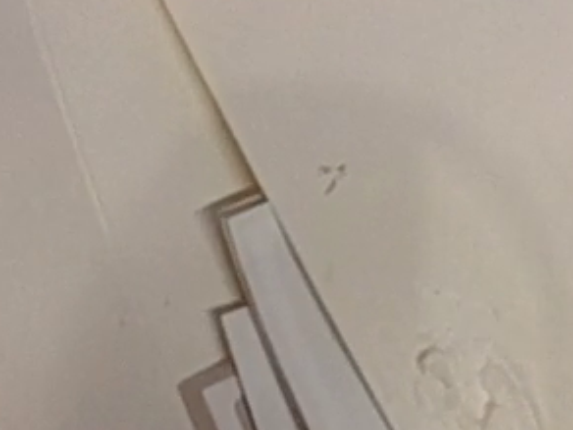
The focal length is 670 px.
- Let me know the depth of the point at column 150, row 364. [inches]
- 3.5 in
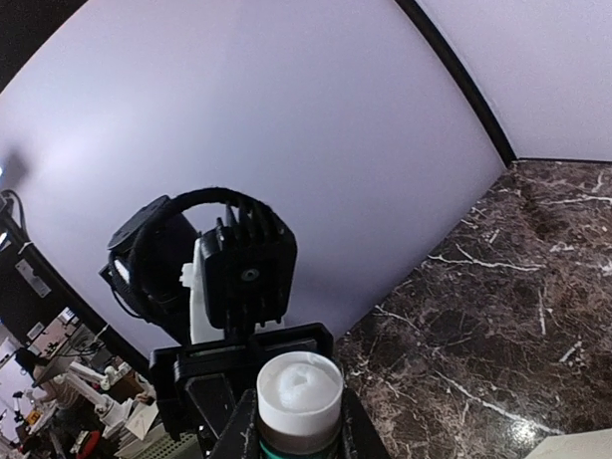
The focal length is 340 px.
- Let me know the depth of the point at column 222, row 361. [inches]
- 6.2 in
